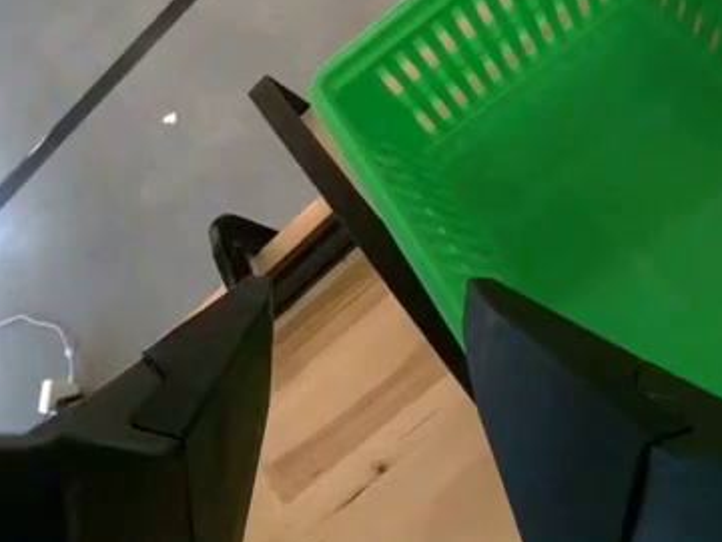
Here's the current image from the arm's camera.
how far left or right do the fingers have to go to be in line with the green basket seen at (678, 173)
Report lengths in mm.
right 97mm
